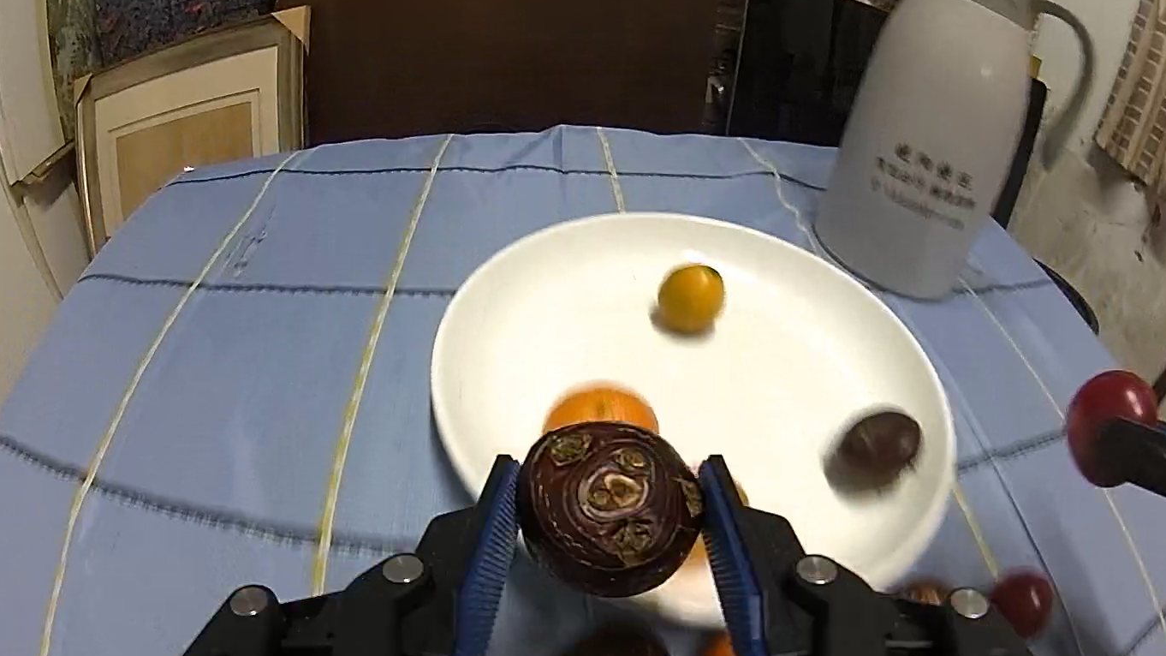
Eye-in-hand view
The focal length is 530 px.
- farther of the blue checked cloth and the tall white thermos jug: tall white thermos jug
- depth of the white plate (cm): 28.4
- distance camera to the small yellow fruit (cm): 27.7
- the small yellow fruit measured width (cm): 3.6
